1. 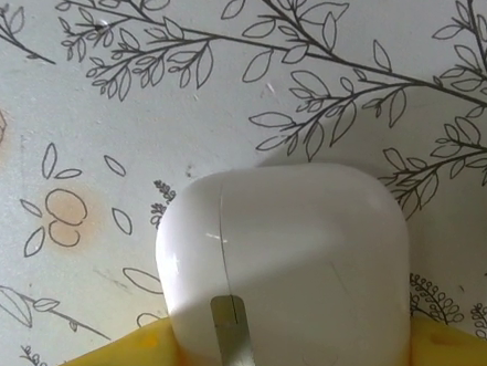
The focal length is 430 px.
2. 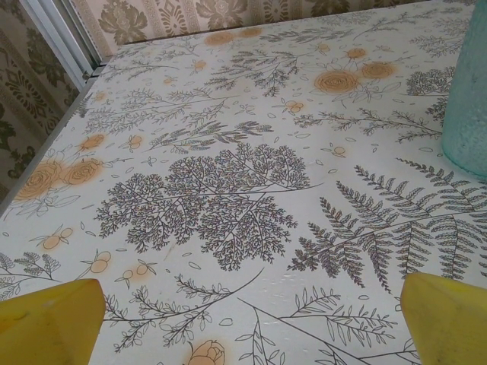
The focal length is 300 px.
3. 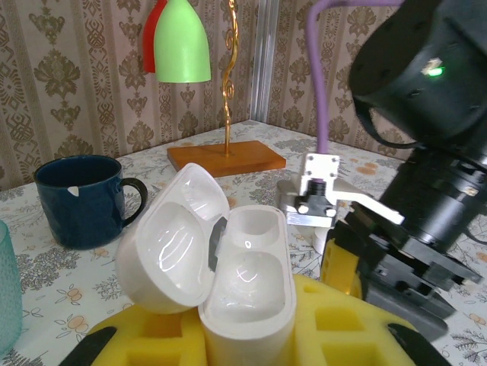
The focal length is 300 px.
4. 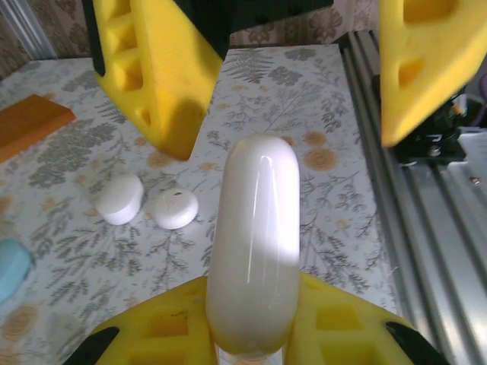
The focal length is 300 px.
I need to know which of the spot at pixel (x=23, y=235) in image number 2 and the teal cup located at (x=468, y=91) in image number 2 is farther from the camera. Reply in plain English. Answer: My answer is the spot at pixel (x=23, y=235) in image number 2.
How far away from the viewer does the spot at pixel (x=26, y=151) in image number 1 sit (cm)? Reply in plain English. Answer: Roughly 9.1 centimeters.
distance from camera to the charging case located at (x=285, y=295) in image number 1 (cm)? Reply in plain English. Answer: Close to 7.0 centimeters.
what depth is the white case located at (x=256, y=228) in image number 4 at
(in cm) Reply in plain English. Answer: The camera is 6.6 centimeters from the white case located at (x=256, y=228) in image number 4.
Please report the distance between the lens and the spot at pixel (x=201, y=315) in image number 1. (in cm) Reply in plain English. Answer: The spot at pixel (x=201, y=315) in image number 1 sits about 7.5 centimeters away.
